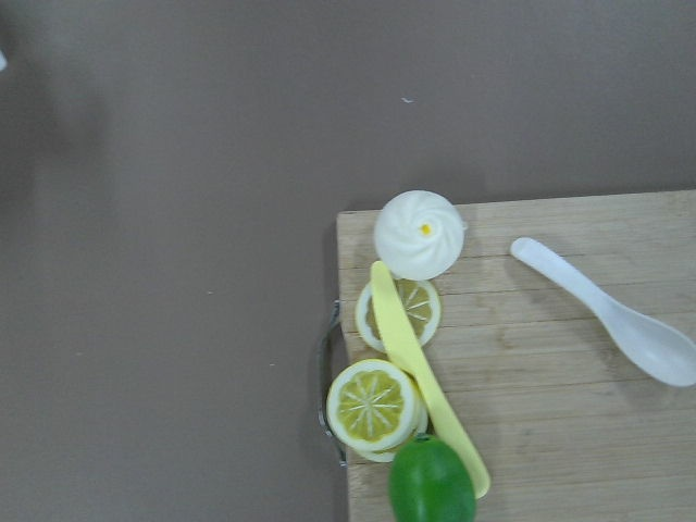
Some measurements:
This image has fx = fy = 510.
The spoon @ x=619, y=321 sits 13.4 in from the camera.
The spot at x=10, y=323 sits 14.2 in from the camera.
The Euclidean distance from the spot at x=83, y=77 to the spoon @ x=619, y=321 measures 16.5 in.
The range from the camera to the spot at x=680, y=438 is 13.8 in.
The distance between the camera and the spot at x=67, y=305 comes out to 14.3 in.
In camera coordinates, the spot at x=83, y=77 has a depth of 14.7 in.
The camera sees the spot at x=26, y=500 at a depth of 14.0 in.
